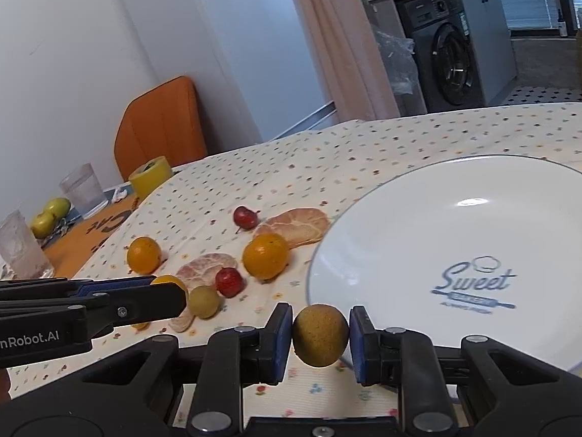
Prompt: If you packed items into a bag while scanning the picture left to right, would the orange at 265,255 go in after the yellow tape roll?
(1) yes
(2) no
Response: 1

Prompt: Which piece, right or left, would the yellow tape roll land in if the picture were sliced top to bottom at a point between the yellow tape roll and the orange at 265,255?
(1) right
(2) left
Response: 2

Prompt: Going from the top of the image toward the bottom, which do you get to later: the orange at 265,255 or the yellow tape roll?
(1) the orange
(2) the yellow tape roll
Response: 1

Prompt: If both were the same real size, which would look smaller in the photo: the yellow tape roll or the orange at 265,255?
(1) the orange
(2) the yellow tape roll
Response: 2

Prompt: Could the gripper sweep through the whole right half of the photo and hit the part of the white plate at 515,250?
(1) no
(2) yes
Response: 2

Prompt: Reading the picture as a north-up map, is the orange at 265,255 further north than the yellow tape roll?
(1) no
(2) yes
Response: 1

